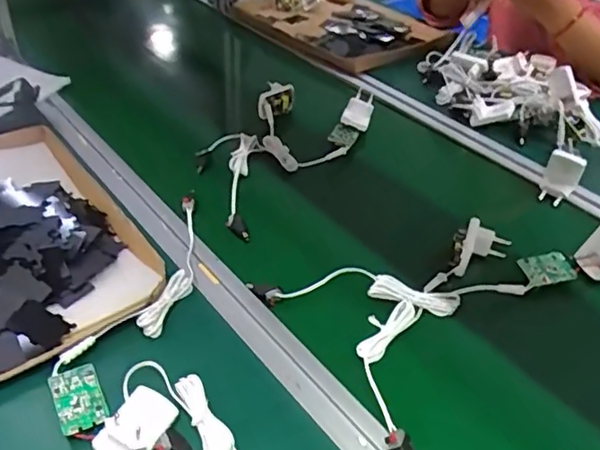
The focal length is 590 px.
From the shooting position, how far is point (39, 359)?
0.499m

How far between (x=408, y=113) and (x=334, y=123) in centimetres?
12.6

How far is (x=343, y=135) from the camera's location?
0.824m

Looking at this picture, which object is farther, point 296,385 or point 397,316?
point 397,316

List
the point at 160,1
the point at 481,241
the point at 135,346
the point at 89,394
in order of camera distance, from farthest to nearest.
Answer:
the point at 160,1 > the point at 481,241 > the point at 135,346 > the point at 89,394

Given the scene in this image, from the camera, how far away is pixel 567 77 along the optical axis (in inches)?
33.03

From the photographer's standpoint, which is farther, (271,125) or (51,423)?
(271,125)

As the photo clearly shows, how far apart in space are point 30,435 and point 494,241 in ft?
1.557

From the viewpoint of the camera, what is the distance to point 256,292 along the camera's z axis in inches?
22.94

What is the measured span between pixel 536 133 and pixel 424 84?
222 mm

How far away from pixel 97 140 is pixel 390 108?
0.419 metres

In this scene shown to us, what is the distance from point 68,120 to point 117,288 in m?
0.379

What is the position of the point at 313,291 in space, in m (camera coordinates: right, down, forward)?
(0.013, 0.065, 0.581)

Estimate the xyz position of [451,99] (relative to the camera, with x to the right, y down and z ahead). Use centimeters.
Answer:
(23.6, -19.6, 92.7)

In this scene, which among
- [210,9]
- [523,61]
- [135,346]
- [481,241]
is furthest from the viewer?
[210,9]

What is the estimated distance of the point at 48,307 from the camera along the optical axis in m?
0.539

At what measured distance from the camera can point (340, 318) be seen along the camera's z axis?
0.566m

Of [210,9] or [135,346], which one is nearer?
[135,346]

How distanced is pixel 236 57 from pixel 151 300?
2.781 feet

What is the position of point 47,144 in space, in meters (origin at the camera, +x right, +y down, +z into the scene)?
(-0.320, -0.102, 0.756)

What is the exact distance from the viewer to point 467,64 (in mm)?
961

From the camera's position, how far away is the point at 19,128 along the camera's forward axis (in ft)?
2.488

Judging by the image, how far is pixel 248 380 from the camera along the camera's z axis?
1.633 ft
